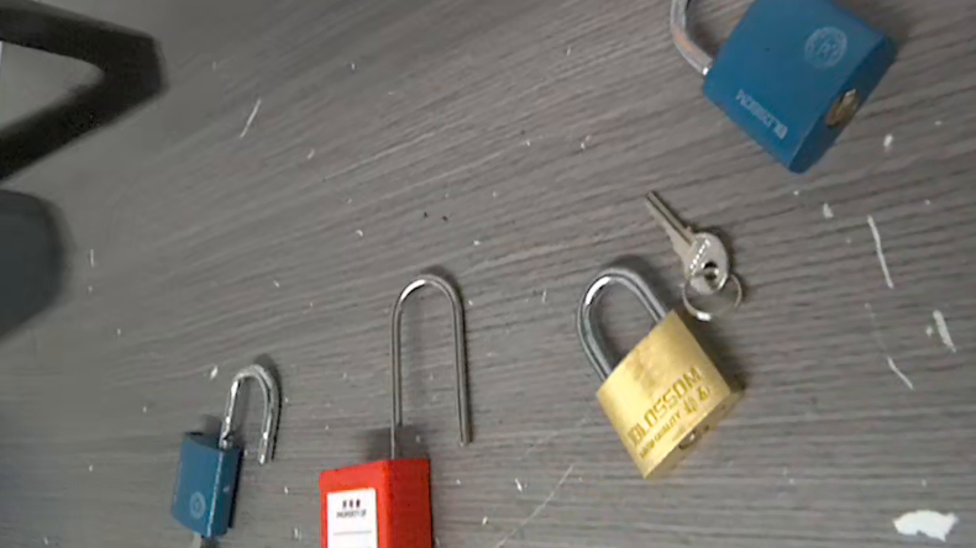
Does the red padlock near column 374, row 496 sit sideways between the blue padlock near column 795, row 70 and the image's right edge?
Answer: no
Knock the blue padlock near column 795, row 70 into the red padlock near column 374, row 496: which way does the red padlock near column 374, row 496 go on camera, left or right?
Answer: left
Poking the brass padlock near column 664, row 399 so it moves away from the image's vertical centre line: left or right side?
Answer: left
